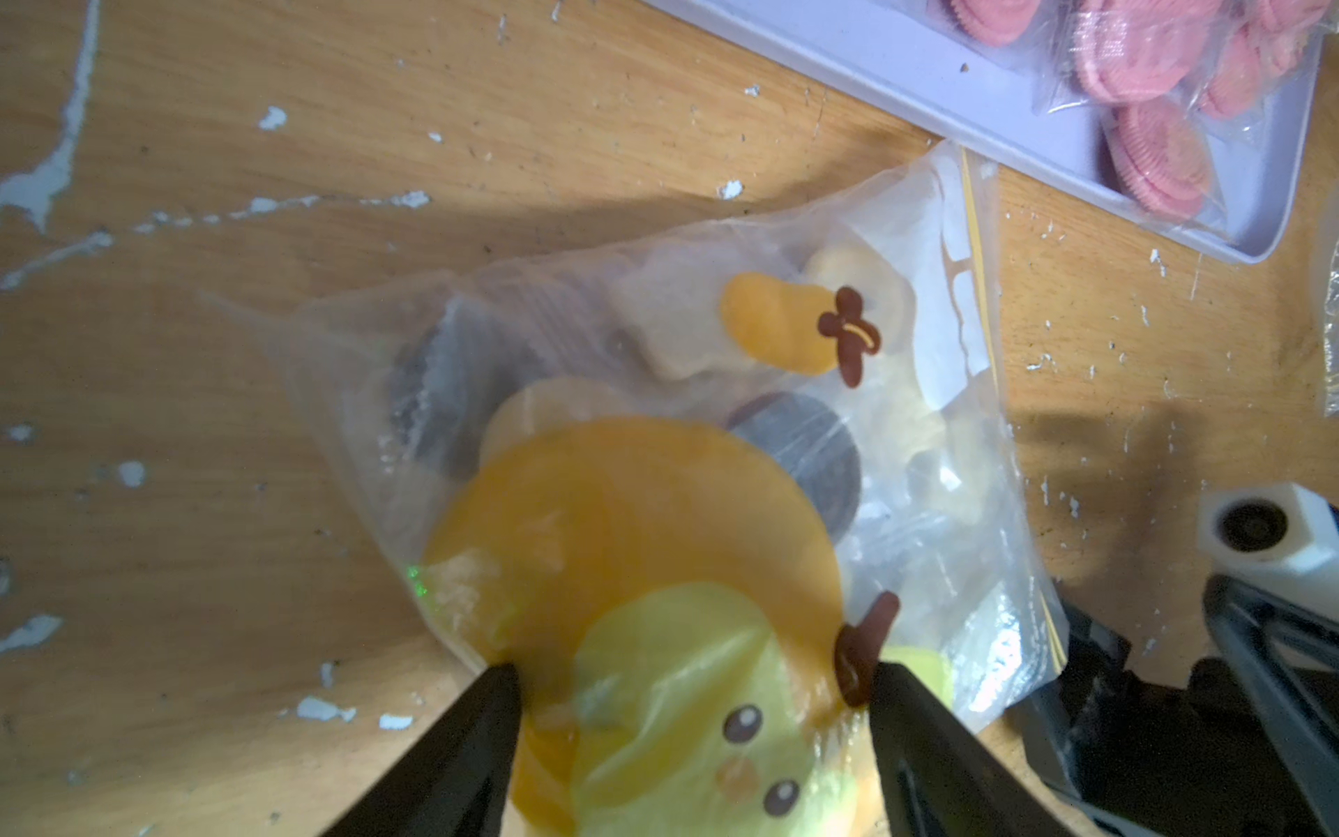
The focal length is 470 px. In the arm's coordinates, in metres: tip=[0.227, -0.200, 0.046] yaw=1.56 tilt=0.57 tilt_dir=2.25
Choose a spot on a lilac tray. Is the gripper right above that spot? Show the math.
Lilac tray: at (853, 44)
Going straight down, the gripper lands at: (686, 689)
Error right in the image ≈ 0.067 m
Error up in the image ≈ 0.145 m
Image right, in the arm's axes = (cos(yaw), sin(yaw)) = (cos(1.56), sin(1.56)) = (0.011, 1.000)
Image up, in the arm's axes = (-sin(yaw), cos(yaw)) = (-1.000, 0.011)
Move = error right × image right + error up × image up = 0.067 × (0.011, 1.000) + 0.145 × (-1.000, 0.011) = (-0.144, 0.069) m
Target = tip + move = (0.227, -0.200) + (-0.144, 0.069) = (0.083, -0.131) m
Distance to move = √((-0.144)² + 0.069²) = 0.160 m
Lined up (within 0.02 m)? 0.160 ≥ 0.02, so no
